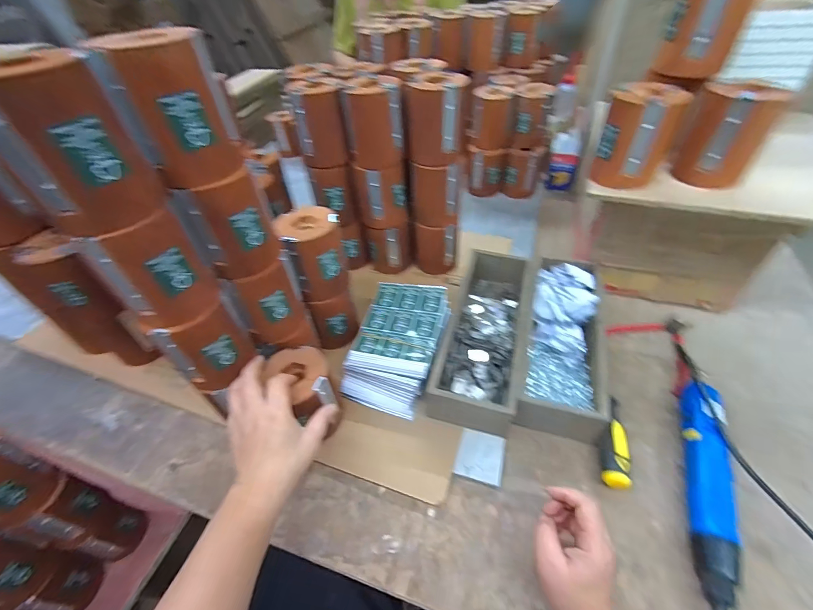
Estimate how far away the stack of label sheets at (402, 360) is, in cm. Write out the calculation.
Endpoints: (416, 284), (372, 409)
True size ≈ 18.7 cm
Apparent size = √((416 - 372)² + (409 - 284)²) = 133 px
Focal length ≈ 360 px
Distance from the camera = focal length · true size / apparent size = 360 · 18.7 / 133 = 50.6 cm
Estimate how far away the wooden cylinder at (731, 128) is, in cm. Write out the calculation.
Endpoints: (753, 82), (706, 189)
True size ≈ 13.8 cm
Apparent size = √((753 - 706)² + (189 - 82)²) = 117 px
Distance from the camera = focal length · true size / apparent size = 360 · 13.8 / 117 = 42.5 cm
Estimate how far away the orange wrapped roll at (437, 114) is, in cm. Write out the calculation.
Endpoints: (437, 72), (437, 167)
True size ≈ 13.3 cm
Apparent size = 167 - 72 = 95 px
Distance from the camera = focal length · true size / apparent size = 360 · 13.3 / 95 = 50.4 cm
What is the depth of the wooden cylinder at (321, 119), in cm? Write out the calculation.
Endpoints: (312, 82), (326, 168)
True size ≈ 12.9 cm
Apparent size = √((326 - 312)² + (168 - 82)²) = 87 px
Distance from the camera = focal length · true size / apparent size = 360 · 12.9 / 87 = 53.4 cm
